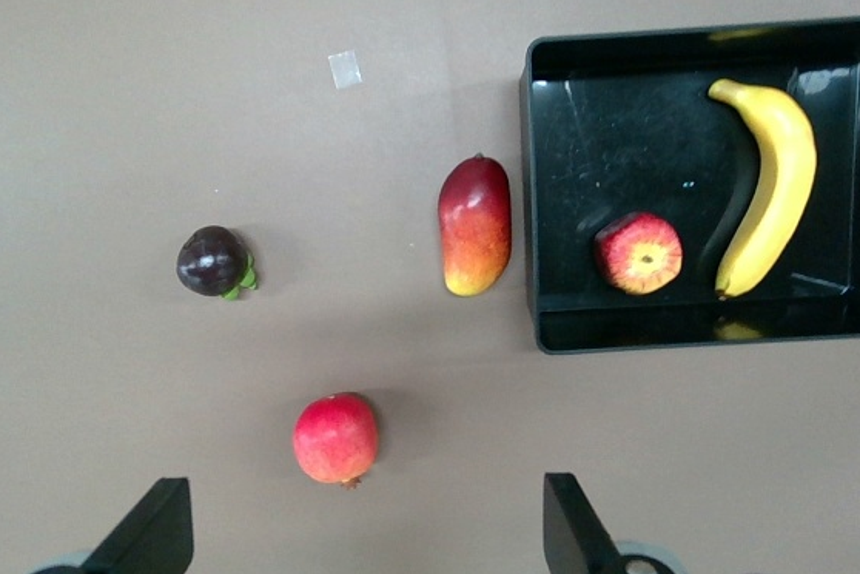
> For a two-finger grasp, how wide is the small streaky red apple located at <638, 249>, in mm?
Roughly 68 millimetres
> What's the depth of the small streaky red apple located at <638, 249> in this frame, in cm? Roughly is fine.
Roughly 49 centimetres
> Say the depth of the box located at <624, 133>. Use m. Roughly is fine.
Roughly 0.54 metres
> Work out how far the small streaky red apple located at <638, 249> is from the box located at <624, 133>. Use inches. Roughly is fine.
Roughly 5 inches
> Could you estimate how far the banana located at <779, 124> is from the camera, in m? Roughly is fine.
Roughly 0.49 metres
